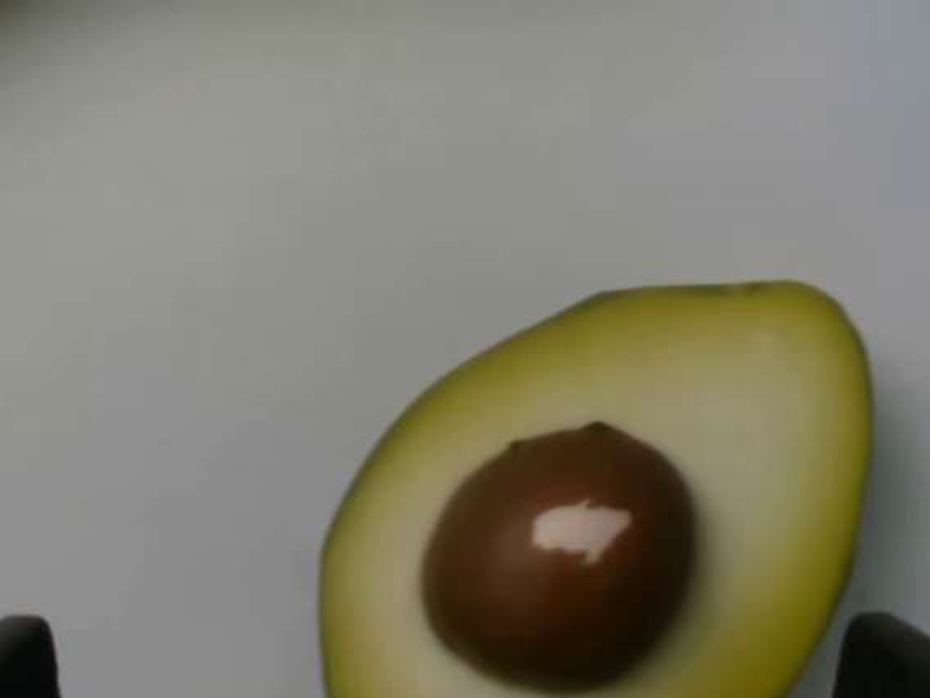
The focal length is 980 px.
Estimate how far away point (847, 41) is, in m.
0.162
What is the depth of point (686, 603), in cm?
13.5
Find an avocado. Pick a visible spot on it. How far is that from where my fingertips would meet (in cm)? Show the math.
Where the fingertips would meet: at (441, 653), depth ≈ 12.0 cm
Avocado: at (590, 549), depth ≈ 12.8 cm
Forward = object depth − fingertip depth = 12.8 − 12.0 = 0.8 cm
Right of the fingertips ≈ 2.0 cm
Down from the fingertips ≈ -1.1 cm
Straight-line distance = √(forward² + right² + down²) = √(0.8² + 2.0² + (-1.1)²) = 2.4 cm
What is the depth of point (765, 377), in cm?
14.2
